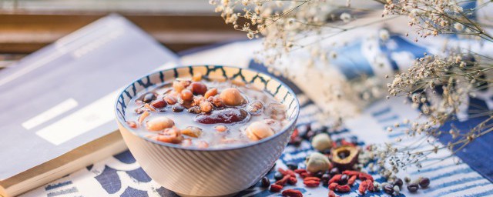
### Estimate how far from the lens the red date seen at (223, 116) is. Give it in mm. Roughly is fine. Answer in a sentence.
From the viewpoint of this photo, the red date seen at (223, 116) is 443mm away.

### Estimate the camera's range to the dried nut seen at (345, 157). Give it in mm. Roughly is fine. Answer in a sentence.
The dried nut seen at (345, 157) has a depth from the camera of 508mm.

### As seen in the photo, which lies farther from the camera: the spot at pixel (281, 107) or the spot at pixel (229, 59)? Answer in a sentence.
Looking at the spot at pixel (281, 107) and the spot at pixel (229, 59), the one further back is the spot at pixel (229, 59).

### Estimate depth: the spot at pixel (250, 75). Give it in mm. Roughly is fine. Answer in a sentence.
In camera coordinates, the spot at pixel (250, 75) has a depth of 497mm.

